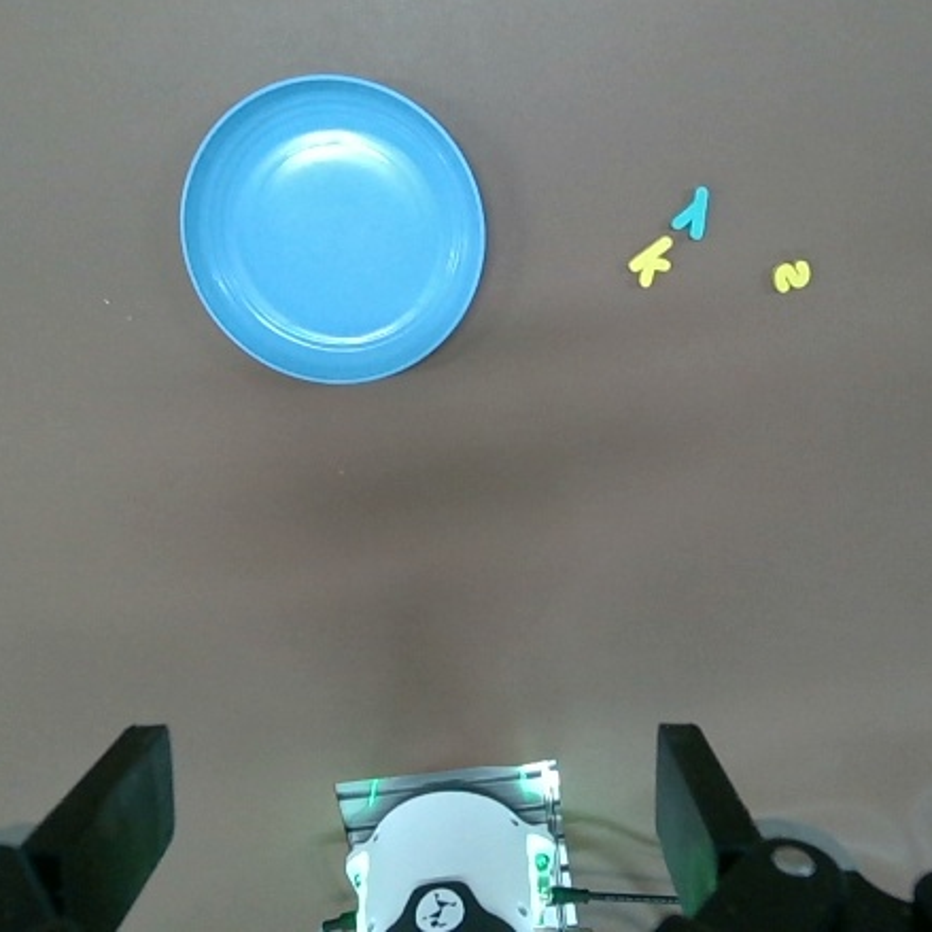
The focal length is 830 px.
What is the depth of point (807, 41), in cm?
52.6
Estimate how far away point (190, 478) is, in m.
0.612
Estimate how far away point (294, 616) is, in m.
0.651
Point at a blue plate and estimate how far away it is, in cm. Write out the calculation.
Pixel: (332, 230)
Edge pixels: (221, 117), (445, 341)
Size in the image = √((445 - 221)² + (341 - 117)²) = 317 px
Real size ≈ 20.0 cm
Depth = focal length · real size / size in the image = 830 · 20.0 / 317 = 52.4 cm
